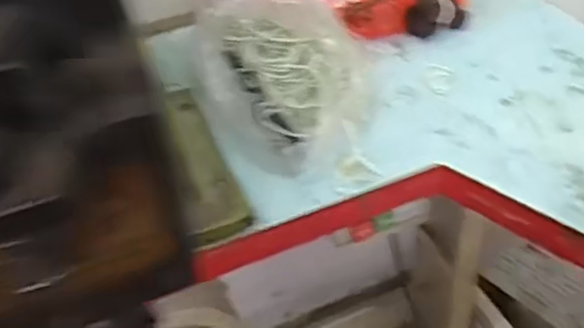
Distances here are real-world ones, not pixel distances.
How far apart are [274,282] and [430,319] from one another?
277mm

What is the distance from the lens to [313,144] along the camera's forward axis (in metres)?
0.554

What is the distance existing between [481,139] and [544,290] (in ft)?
1.699

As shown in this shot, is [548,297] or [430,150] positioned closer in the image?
[430,150]

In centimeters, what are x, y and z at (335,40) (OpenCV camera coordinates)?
(3.9, -11.1, 58.7)

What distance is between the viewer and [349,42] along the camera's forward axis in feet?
1.938

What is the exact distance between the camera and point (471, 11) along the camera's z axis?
69.4cm

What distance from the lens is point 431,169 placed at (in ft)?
1.798

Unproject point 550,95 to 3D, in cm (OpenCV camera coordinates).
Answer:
(23.7, -6.3, 60.1)

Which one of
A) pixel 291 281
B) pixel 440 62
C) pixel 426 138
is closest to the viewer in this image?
pixel 426 138

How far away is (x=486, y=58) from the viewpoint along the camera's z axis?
643mm

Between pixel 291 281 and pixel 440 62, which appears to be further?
pixel 291 281

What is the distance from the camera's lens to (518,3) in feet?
2.317

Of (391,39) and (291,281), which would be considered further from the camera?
(291,281)

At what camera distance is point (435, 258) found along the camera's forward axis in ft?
3.337

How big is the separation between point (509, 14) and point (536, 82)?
0.114 m

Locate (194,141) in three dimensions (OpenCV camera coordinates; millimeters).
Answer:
(-79, -18, 542)

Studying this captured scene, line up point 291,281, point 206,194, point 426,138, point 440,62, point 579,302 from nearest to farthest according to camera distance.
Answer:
point 206,194, point 426,138, point 440,62, point 579,302, point 291,281

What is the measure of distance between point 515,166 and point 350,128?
5.48 inches

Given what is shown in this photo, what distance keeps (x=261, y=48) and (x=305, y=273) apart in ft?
2.122

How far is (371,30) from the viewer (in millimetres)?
676

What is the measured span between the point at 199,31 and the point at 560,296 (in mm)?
702

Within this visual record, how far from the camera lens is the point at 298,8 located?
1.910 feet
